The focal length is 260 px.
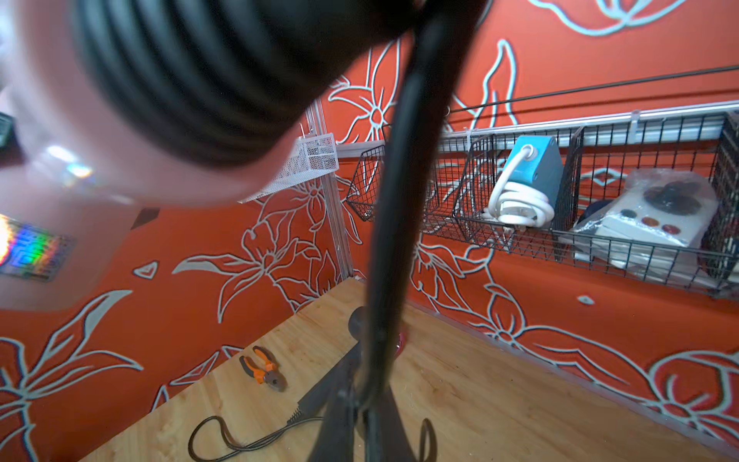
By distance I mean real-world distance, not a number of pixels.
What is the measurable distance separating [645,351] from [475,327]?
0.267 m

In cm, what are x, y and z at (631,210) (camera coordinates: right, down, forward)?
(25.9, -1.3, 24.7)

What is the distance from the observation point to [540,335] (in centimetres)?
49.4

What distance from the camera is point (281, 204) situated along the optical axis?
732 millimetres

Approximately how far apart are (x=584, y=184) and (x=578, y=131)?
0.085 m

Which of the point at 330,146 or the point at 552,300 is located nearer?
the point at 552,300

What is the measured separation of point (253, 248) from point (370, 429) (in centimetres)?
69.2

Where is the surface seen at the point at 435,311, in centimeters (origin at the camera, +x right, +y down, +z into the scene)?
(19.1, 20.8, 67.1)

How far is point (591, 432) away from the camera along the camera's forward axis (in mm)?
375

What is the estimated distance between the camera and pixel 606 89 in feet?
1.057

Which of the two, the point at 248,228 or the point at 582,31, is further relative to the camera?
the point at 248,228

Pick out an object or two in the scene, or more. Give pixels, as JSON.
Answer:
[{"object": "cord", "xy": [400, 200]}, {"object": "hair dryer", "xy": [60, 179]}]

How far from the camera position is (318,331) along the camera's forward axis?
2.189ft

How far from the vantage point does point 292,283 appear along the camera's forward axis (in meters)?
0.787

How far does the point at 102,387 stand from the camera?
0.520m

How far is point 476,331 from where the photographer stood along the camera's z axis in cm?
58.8

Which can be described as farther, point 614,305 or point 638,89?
point 614,305

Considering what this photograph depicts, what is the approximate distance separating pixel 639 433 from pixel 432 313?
37.3 centimetres
